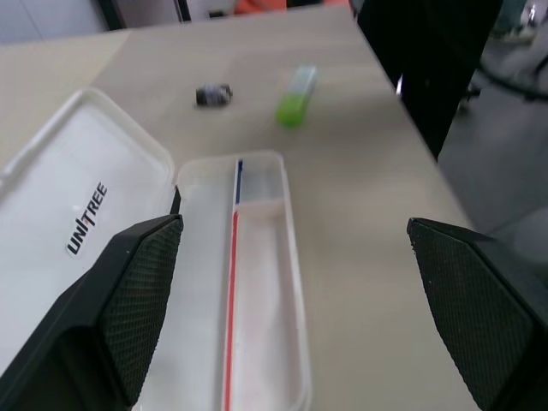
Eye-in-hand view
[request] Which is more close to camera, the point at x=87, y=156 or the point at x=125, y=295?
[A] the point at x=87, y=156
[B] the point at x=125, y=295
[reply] B
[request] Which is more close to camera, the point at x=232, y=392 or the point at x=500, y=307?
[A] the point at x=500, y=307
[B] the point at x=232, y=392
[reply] A
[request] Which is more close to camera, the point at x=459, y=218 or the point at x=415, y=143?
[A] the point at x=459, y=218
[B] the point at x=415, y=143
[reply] A
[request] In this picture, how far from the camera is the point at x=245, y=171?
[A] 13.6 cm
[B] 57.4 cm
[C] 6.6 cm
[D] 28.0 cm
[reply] D
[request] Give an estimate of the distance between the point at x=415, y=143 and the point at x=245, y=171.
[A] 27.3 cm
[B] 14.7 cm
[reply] B
